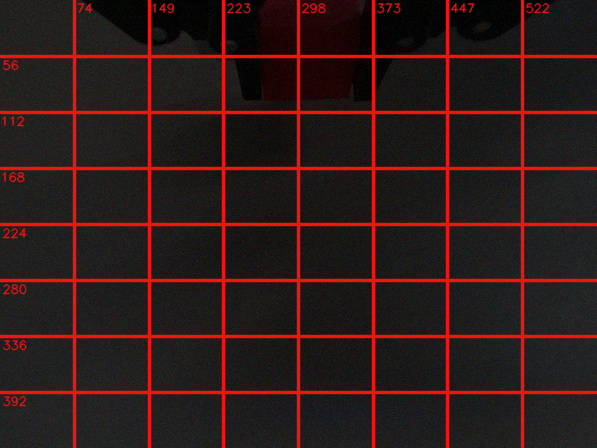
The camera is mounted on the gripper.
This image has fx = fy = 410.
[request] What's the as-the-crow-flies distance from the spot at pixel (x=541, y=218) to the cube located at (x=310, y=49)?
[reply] About 11.3cm.
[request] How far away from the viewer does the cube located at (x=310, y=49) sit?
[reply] About 14.2cm.
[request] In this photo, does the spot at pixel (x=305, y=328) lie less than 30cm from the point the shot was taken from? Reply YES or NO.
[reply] YES.
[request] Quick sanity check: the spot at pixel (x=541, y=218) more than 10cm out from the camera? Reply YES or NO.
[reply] YES.
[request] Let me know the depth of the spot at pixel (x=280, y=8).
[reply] About 13.6cm.
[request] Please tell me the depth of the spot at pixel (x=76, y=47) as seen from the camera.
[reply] About 21.0cm.
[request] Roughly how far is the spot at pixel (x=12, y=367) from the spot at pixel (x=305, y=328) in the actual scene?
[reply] About 10.0cm.
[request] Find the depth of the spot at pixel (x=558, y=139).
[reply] About 18.7cm.
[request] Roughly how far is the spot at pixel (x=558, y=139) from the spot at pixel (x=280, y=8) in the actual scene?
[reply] About 13.7cm.
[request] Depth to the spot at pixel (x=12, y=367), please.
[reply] About 13.2cm.
